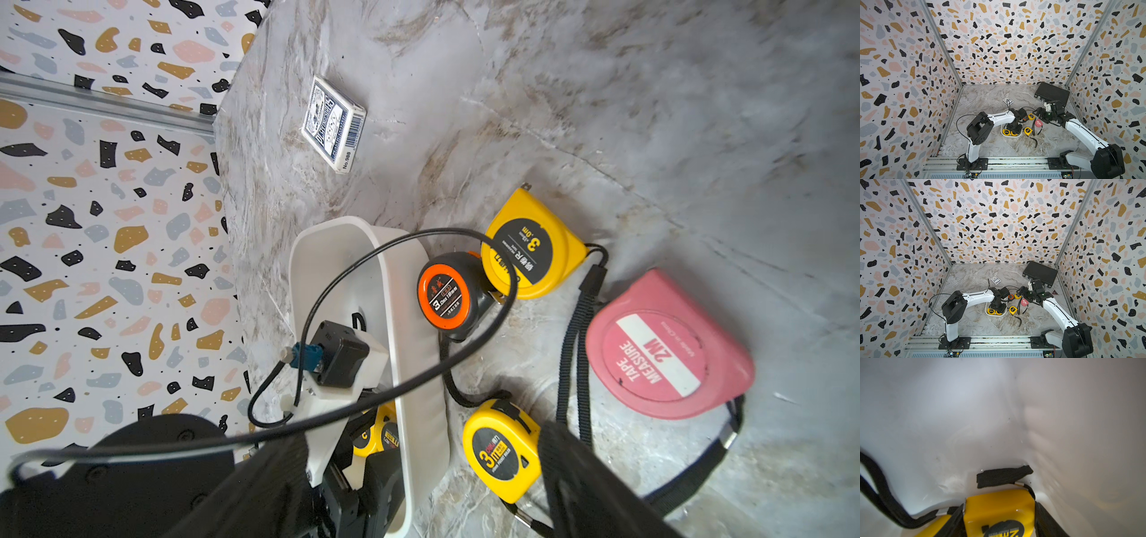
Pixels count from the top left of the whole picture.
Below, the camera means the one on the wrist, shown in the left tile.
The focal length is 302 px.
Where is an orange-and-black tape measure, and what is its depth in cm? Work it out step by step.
Location: (443, 294)
Opposite edges: (428, 262), (480, 318)
Size in pixels = sqrt((480 - 428)**2 + (318 - 262)**2) = 76 px
Physical size ~ 5.2 cm
Depth = focal length * physical size / size in pixels = 302 * 5.2 / 76 = 20.7 cm
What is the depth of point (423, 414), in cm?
23.8
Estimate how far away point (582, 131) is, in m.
0.178
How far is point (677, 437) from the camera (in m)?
0.160
